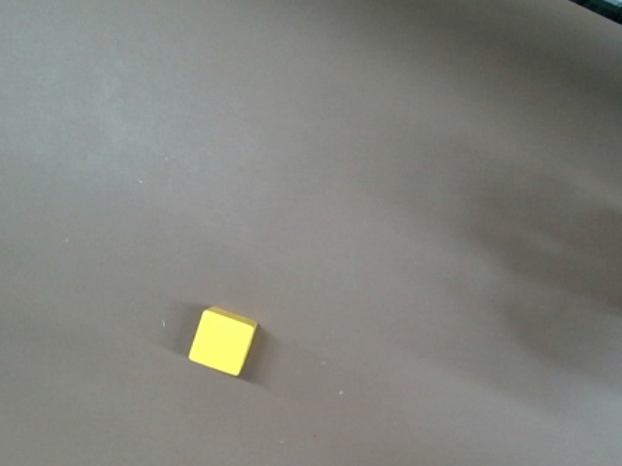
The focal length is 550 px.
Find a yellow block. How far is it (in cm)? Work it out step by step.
Pixel: (223, 338)
Opposite edges: (213, 368), (232, 312)
Apparent span = sqrt((232 - 213)**2 + (368 - 312)**2) = 59 px
Physical span ~ 5.5 cm
Distance from the camera = focal length * physical span / apparent span = 550 * 5.5 / 59 = 51.3 cm
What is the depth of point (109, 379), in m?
0.565
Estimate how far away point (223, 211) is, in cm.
54.5
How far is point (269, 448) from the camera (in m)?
0.567
